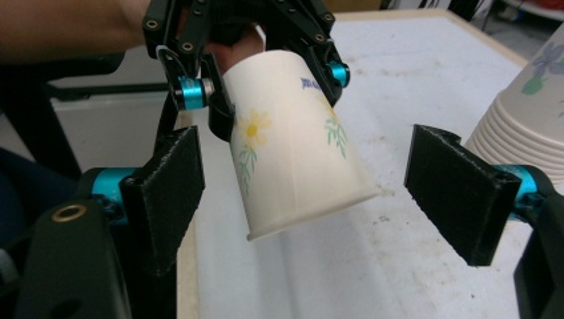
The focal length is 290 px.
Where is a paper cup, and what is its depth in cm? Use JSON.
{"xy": [302, 176], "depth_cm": 11.4}
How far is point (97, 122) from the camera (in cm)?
124.8
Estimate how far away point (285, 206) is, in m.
0.11
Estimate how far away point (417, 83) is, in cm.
41.0
